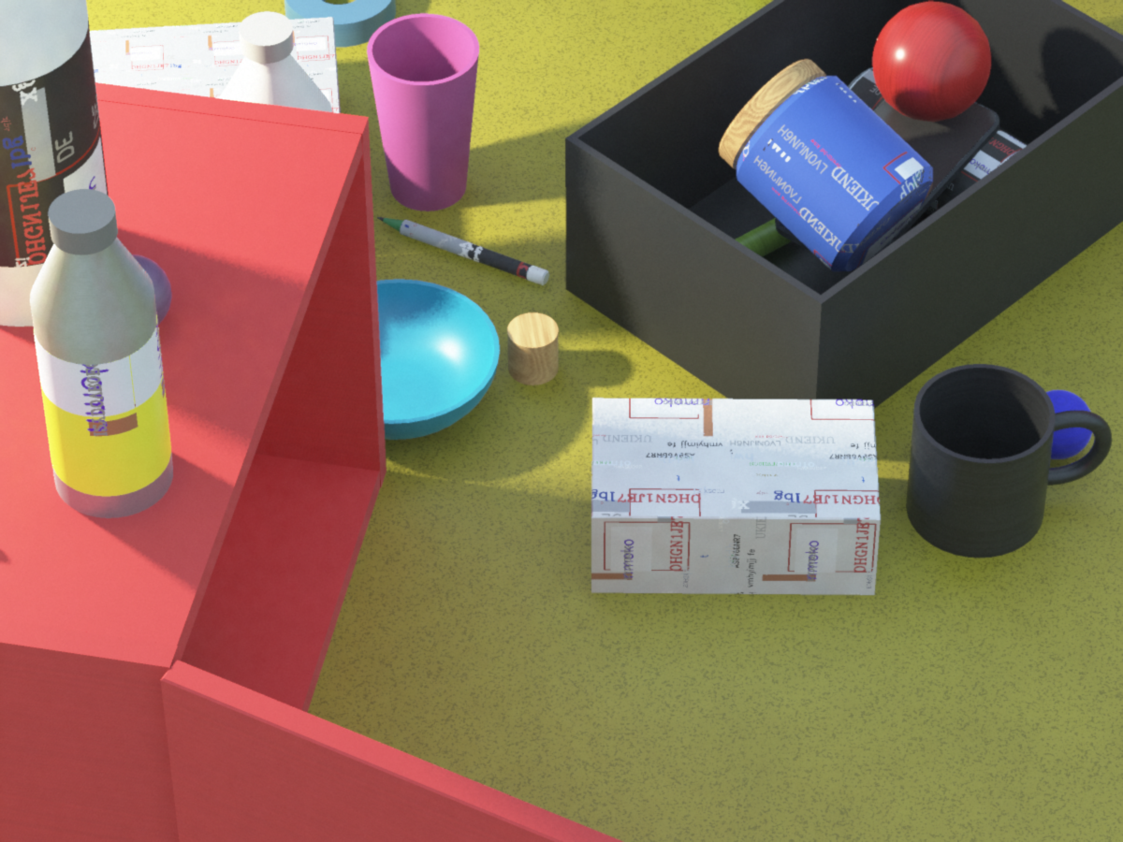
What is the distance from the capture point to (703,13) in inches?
99.58

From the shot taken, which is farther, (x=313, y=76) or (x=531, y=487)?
(x=313, y=76)

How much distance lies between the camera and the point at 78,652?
1.782m

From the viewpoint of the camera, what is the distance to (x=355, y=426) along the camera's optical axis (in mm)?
2195

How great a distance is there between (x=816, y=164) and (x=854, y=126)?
1.27 inches

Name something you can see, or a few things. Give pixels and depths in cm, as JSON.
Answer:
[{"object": "cylinder", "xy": [532, 348], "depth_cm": 226.4}, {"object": "cup", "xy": [425, 106], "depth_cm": 232.3}]

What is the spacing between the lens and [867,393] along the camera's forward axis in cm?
225.4

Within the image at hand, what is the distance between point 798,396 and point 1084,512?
0.175 metres

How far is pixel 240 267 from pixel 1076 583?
522 millimetres

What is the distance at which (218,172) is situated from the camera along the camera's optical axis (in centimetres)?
201.8

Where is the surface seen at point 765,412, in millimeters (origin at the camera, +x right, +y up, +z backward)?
(115, 5, -2181)

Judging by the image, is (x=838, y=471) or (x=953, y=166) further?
(x=953, y=166)

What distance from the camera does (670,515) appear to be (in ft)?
6.971

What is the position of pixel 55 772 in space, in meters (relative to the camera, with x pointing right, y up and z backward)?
(-0.240, -0.167, -1.847)

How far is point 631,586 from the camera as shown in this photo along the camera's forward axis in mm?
2163

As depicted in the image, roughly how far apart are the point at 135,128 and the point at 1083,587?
584 mm

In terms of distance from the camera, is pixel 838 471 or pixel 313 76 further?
pixel 313 76

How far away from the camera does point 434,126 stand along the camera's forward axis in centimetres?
233.8
